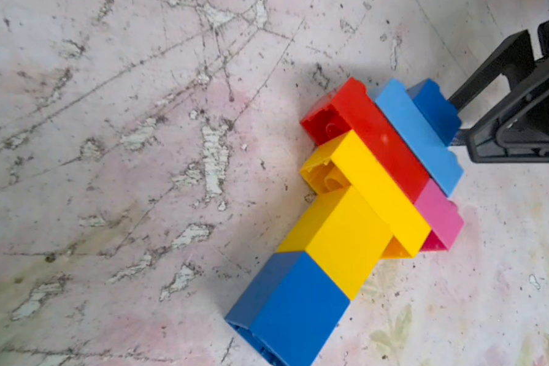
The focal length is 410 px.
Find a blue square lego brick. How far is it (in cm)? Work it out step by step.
Pixel: (395, 103)
Endpoints: (384, 87), (456, 184)
Span in the image = sqrt((456 - 384)^2 + (184 - 87)^2) = 121 px
Actual span ≈ 6.2 cm
Distance = focal length * actual span / span in the image = 410 * 6.2 / 121 = 21.0 cm
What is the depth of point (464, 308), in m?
0.287
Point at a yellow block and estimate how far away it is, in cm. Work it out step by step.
Pixel: (342, 233)
Endpoints: (305, 212), (378, 260)
Span in the image = sqrt((378 - 305)^2 + (260 - 212)^2) = 87 px
Actual span ≈ 4.0 cm
Distance = focal length * actual span / span in the image = 410 * 4.0 / 87 = 18.9 cm
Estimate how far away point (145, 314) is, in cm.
17.0
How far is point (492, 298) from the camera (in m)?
0.308
